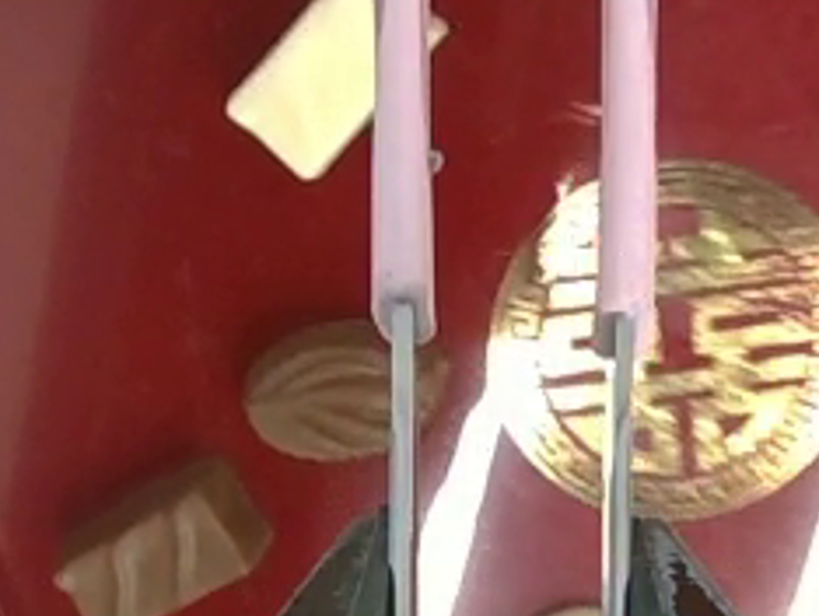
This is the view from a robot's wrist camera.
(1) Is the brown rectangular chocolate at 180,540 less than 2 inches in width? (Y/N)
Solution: Y
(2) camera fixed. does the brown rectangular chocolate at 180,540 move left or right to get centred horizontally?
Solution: right
